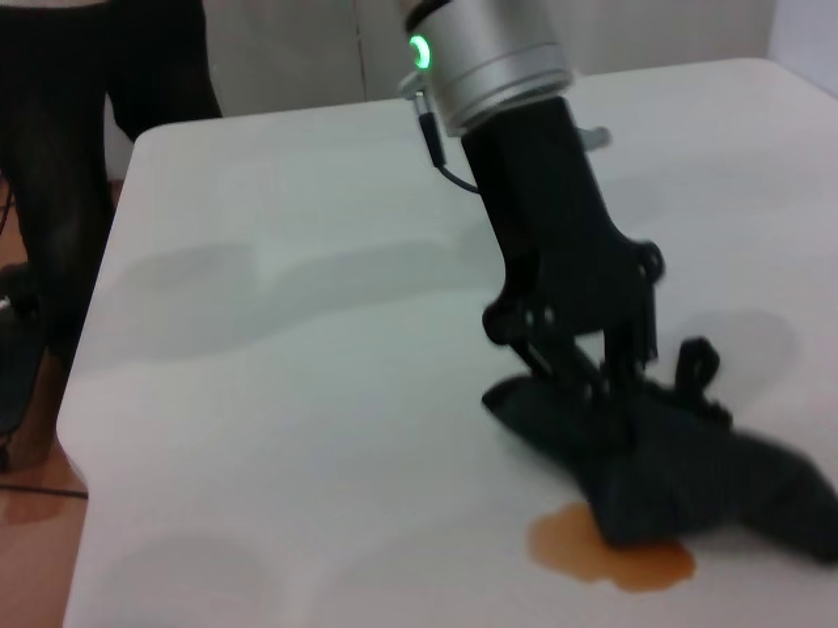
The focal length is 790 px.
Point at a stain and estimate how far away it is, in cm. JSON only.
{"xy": [605, 551], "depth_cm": 32.1}
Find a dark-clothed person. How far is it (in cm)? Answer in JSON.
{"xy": [80, 118], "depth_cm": 113.8}
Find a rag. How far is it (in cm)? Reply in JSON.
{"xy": [706, 478], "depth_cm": 30.3}
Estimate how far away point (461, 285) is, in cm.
48.2
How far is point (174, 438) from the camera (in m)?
0.390
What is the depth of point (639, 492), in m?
0.310
